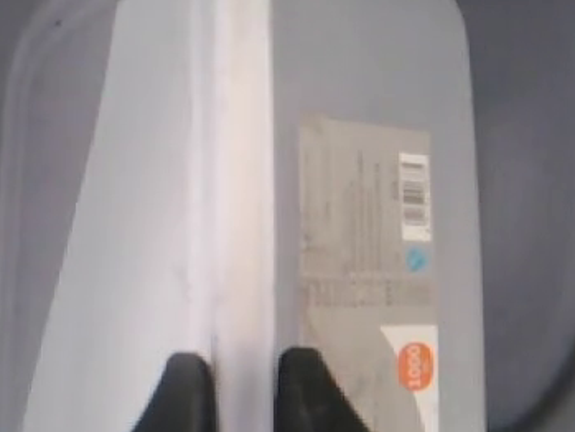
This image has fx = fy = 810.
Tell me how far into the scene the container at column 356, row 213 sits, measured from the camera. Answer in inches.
6.0 inches
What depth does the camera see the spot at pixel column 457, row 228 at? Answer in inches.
6.7 inches
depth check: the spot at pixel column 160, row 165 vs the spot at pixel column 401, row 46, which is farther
The spot at pixel column 401, row 46
